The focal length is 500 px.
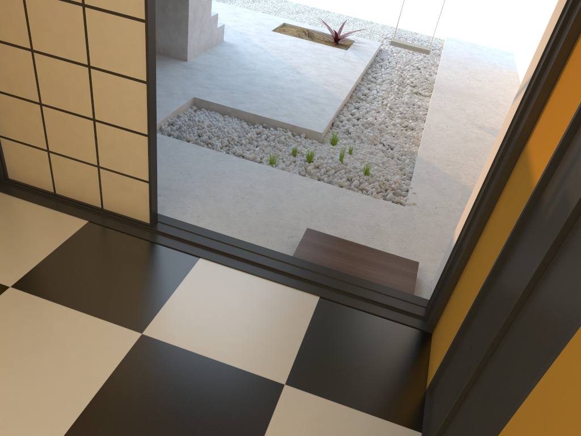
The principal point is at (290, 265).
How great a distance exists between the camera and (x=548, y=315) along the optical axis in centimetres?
119

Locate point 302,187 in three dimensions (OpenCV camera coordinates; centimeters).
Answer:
(9, -56, 364)

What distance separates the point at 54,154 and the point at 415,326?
2.09m

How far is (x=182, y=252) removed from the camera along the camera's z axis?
2.66 m

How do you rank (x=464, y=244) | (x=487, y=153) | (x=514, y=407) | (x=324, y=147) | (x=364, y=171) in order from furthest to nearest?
(x=487, y=153) → (x=324, y=147) → (x=364, y=171) → (x=464, y=244) → (x=514, y=407)

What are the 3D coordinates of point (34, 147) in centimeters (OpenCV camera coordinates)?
(-137, -63, 269)

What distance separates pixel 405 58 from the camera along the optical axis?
265 inches

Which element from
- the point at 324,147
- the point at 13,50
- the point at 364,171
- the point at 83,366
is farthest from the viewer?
the point at 324,147

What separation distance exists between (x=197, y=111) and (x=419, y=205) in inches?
82.3

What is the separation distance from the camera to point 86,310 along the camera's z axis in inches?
88.3

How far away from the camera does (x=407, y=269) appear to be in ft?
9.53

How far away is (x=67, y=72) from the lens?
236 cm

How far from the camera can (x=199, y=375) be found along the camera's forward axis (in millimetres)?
2068

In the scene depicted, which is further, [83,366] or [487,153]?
[487,153]

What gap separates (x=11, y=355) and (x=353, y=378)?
1.41 metres

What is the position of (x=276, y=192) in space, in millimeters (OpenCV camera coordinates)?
(-98, -516, 3531)

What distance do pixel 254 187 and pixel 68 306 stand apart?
1659mm

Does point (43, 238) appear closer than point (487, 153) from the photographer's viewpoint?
Yes

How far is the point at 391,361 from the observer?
7.52 ft

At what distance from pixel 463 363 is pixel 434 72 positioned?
5592 mm

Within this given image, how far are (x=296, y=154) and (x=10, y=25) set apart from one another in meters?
2.21

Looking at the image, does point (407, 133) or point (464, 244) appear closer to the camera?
point (464, 244)

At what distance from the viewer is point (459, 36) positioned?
11.3 metres
